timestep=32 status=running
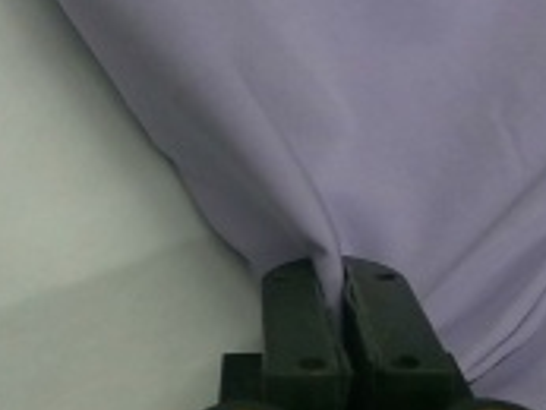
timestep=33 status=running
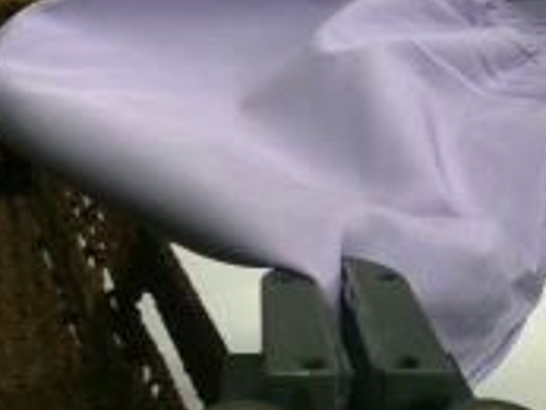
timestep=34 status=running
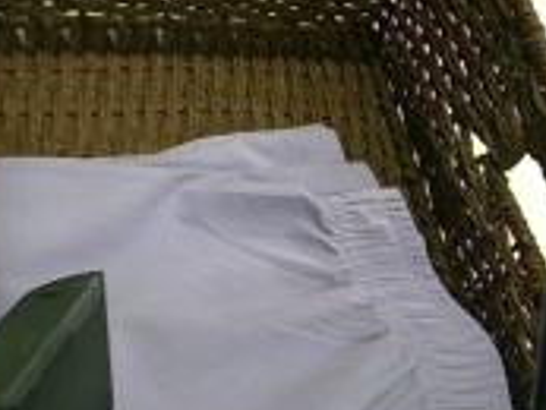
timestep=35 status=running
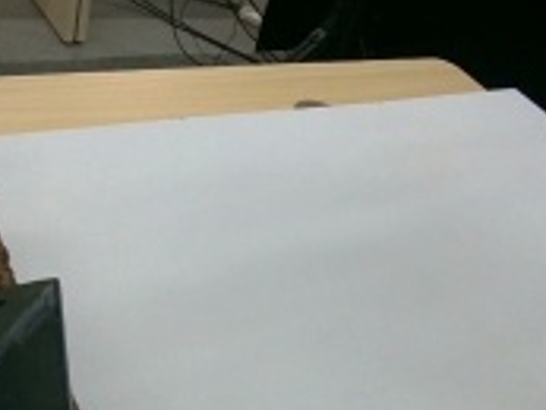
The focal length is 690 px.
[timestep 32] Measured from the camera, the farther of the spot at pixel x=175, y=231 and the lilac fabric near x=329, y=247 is the spot at pixel x=175, y=231.
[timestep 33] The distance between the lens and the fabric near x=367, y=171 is 0.156m.
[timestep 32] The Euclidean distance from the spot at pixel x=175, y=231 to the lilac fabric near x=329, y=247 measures 0.034m.
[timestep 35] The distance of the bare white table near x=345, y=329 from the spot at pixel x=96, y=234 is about 0.153m.
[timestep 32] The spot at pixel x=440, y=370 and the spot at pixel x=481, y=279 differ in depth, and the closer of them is the spot at pixel x=440, y=370.
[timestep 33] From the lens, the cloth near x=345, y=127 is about 0.162m away.
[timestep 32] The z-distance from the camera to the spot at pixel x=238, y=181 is 0.100m.
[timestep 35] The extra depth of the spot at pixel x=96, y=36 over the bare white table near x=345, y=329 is 1.523m.
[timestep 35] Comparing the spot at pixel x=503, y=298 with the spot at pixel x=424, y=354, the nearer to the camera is the spot at pixel x=424, y=354.
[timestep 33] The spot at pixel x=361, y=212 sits 0.133m from the camera.
